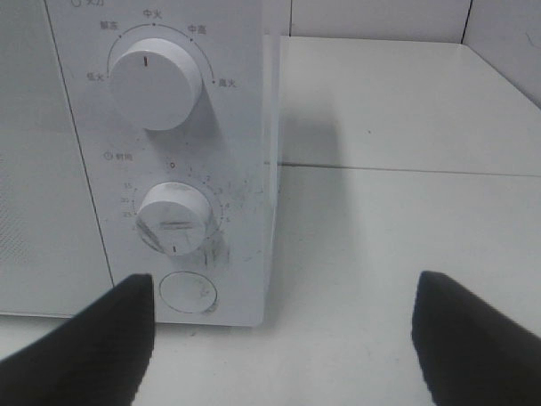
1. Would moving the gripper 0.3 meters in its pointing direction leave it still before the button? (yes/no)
No.
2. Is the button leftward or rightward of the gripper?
Left.
